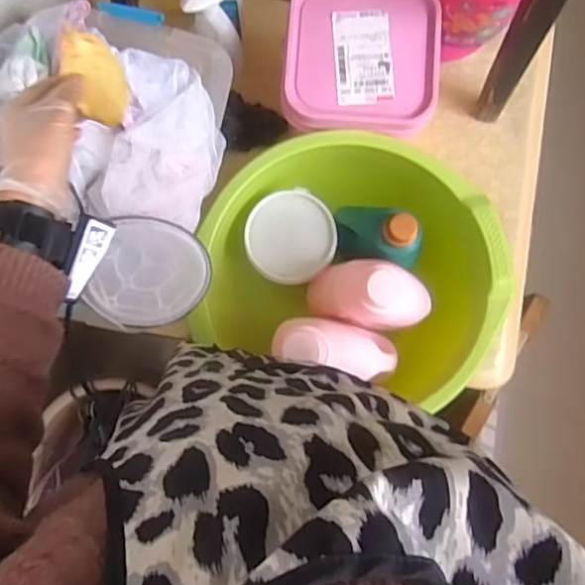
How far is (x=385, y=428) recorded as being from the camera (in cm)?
35.6

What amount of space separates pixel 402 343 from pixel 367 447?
2.035 ft

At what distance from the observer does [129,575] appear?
218 mm

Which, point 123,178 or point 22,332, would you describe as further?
point 123,178

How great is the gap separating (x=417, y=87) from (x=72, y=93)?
18.98 inches

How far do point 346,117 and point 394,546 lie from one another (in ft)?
2.13

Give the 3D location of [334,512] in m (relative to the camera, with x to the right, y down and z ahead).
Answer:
(0.015, 0.080, 0.225)

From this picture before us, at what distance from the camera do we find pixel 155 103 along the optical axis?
635 millimetres

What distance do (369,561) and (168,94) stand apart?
1.851 feet

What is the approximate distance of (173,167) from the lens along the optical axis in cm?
64.3

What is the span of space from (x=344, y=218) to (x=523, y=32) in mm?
333

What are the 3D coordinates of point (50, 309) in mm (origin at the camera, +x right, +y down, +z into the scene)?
(-174, 11, 407)

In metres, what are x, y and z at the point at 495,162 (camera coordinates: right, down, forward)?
(0.330, -0.219, 0.968)

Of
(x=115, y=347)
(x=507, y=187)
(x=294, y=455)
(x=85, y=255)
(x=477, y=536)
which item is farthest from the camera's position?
(x=115, y=347)

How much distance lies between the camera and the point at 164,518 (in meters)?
0.24

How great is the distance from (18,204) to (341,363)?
1.363 ft

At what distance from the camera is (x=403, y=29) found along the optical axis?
775mm

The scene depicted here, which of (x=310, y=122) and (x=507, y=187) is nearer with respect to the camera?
(x=310, y=122)

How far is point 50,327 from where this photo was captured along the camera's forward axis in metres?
0.41

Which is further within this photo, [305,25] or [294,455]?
[305,25]

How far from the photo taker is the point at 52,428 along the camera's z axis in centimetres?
102.7

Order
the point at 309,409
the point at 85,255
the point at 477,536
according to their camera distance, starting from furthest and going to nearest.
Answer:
1. the point at 85,255
2. the point at 309,409
3. the point at 477,536

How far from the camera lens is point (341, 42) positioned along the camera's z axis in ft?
2.53
